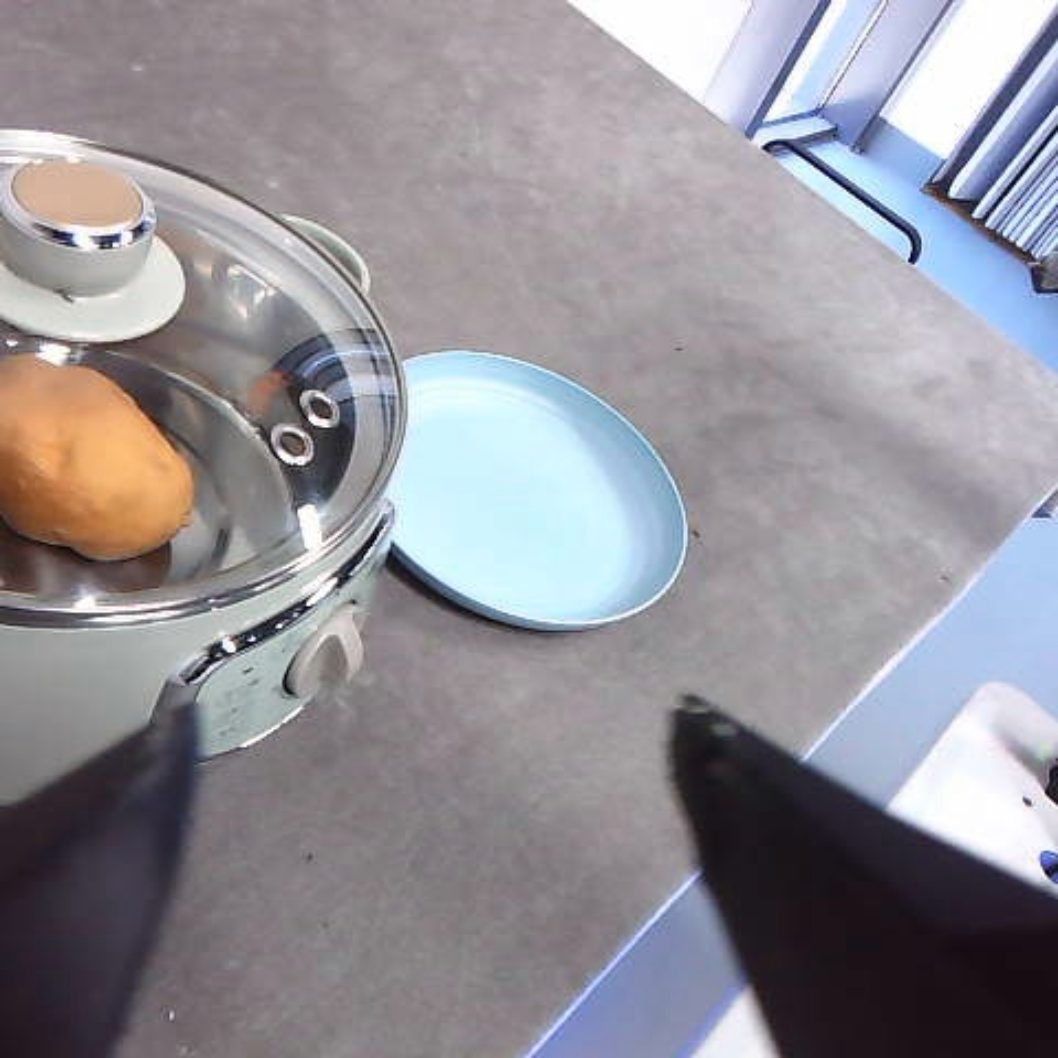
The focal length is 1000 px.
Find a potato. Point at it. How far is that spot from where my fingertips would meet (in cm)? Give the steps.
Where the fingertips would meet: pixel (438, 732), depth ≈ 13.3 cm
Potato: pixel (62, 452), depth ≈ 35.7 cm
Forward = object depth - fingertip depth = 35.7 - 13.3 = 22.4 cm
Right of the fingertips ≈ -13.4 cm
Down from the fingertips ≈ -5.4 cm
Straight-line distance = sqrt(forward^2 + right^2 + down^2) = sqrt(22.4^2 + (-13.4)^2 + (-5.4)^2) = 26.7 cm
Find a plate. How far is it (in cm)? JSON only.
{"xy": [543, 516], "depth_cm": 56.4}
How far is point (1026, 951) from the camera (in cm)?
6.8
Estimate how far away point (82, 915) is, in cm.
9.7
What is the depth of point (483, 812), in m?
0.44
